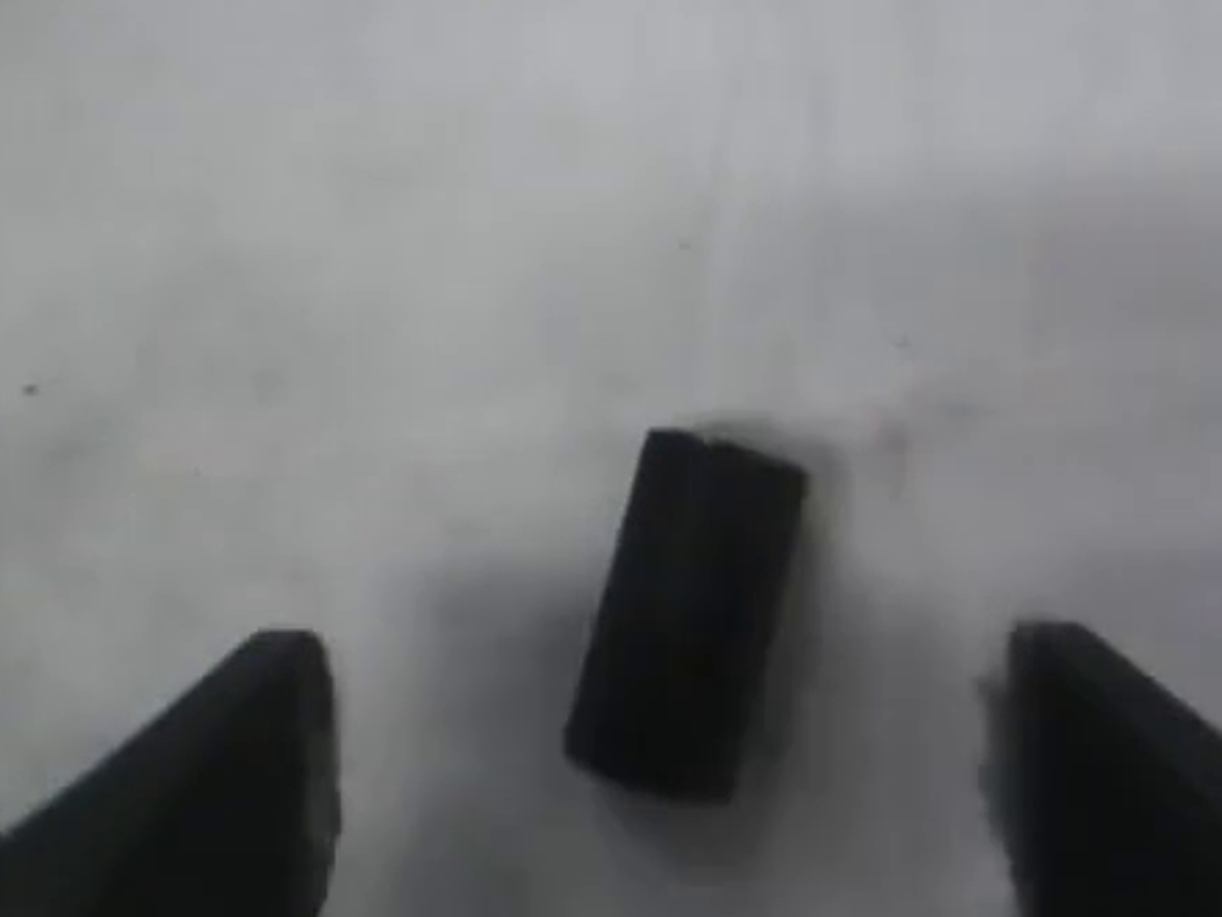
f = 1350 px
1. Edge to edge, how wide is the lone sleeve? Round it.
Approximately 0.02 m
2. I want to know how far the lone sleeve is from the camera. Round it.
Approximately 0.13 m
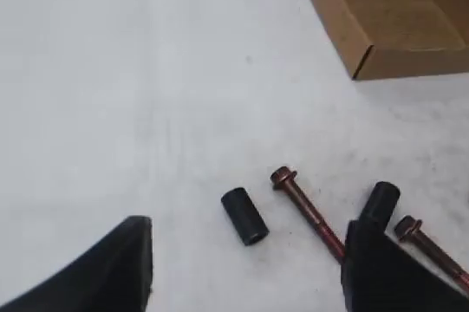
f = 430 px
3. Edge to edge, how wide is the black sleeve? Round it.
Approximately 0.02 m
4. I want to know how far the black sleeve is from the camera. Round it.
Approximately 0.27 m
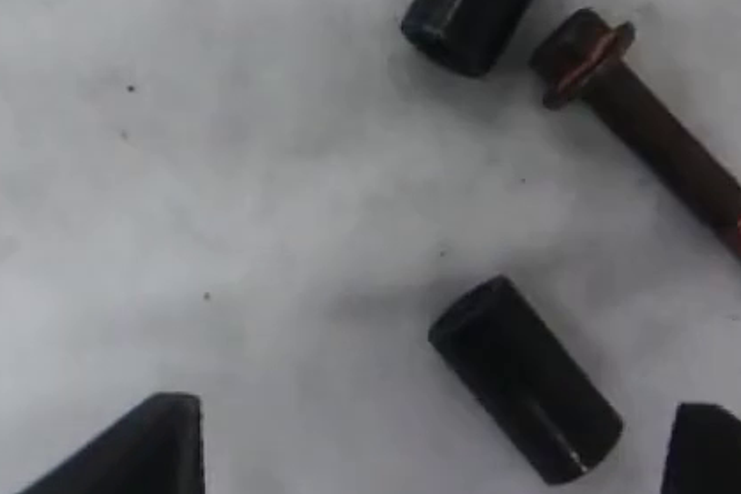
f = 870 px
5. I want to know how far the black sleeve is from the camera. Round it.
Approximately 0.15 m
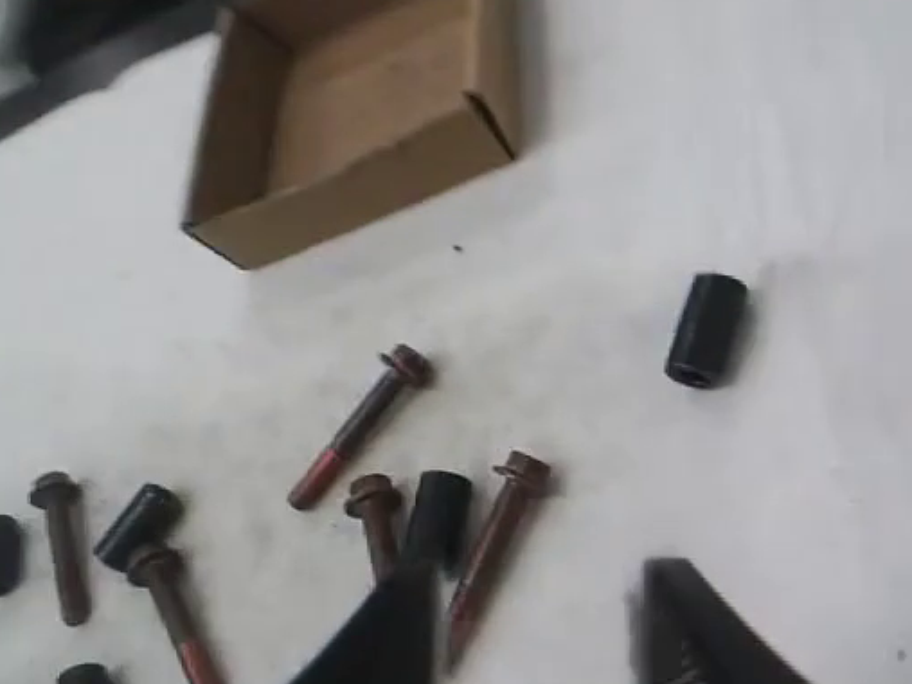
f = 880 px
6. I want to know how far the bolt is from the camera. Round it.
Approximately 0.28 m
